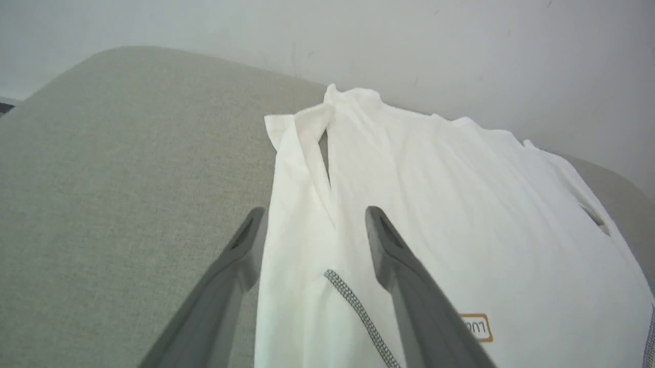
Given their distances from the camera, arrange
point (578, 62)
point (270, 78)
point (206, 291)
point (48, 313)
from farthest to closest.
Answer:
point (578, 62)
point (270, 78)
point (48, 313)
point (206, 291)

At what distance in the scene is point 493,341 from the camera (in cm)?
19.6

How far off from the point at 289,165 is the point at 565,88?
65.4 centimetres

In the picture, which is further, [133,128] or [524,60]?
[524,60]

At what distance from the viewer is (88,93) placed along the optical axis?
0.934 ft

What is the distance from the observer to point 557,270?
0.25 metres

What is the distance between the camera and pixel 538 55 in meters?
0.48

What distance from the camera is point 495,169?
1.119 feet

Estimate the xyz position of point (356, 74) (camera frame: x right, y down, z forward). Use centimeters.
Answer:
(6.8, -22.5, 54.7)

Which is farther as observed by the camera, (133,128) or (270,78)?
(270,78)

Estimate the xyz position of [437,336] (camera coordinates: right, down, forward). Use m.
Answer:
(0.025, 0.035, 0.054)

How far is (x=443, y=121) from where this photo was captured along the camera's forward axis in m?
0.41

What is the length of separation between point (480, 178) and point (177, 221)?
0.34 meters

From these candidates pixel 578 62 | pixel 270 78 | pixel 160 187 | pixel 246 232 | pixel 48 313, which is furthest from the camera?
pixel 578 62

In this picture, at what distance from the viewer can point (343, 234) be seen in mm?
220

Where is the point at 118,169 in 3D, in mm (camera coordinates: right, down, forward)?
(-184, -8, 221)

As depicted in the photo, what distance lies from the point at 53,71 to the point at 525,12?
104.5 centimetres

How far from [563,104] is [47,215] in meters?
0.87

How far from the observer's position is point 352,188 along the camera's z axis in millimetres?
255

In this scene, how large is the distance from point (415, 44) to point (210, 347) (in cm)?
56.7

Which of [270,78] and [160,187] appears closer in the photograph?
[160,187]

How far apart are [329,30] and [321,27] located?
1.7 cm

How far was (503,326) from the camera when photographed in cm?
20.4
